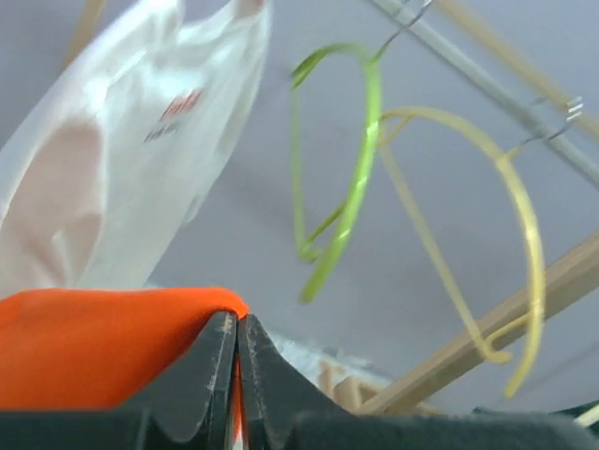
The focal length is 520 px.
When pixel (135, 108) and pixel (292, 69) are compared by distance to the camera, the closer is pixel (135, 108).
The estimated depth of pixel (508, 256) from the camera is 96.7 cm.
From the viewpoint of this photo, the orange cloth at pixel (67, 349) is 13.1 cm away.
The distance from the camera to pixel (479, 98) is 75.3 cm.
